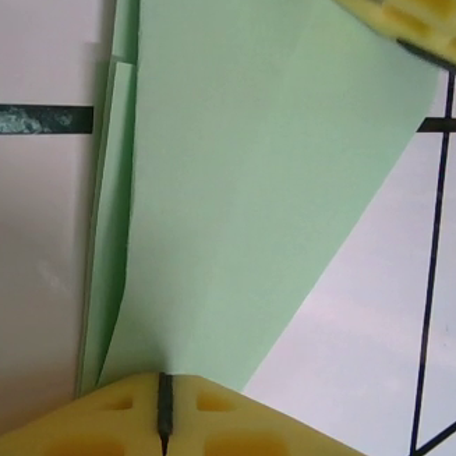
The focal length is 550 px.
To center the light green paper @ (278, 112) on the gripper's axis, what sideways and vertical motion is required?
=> 0.9 inches to the right; 1.6 inches up
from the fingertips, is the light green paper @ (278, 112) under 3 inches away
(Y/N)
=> Y
